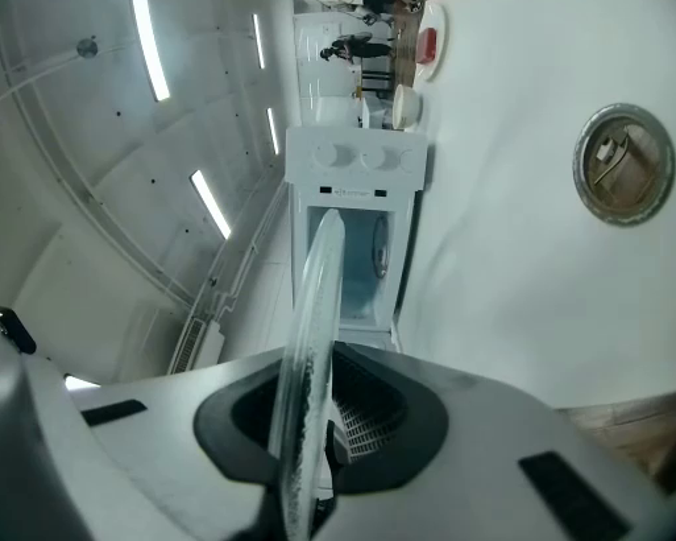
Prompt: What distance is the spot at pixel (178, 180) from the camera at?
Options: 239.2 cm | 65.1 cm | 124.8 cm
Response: 239.2 cm

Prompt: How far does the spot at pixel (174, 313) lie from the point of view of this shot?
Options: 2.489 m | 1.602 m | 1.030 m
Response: 2.489 m

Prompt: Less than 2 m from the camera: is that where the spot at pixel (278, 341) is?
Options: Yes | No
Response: No

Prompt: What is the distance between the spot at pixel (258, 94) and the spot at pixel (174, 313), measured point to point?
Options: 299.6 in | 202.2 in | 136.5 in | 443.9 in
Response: 202.2 in

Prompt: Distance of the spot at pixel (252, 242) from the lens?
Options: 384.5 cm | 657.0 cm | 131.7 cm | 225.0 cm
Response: 384.5 cm

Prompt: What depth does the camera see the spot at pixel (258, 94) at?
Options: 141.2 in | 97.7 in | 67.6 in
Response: 141.2 in

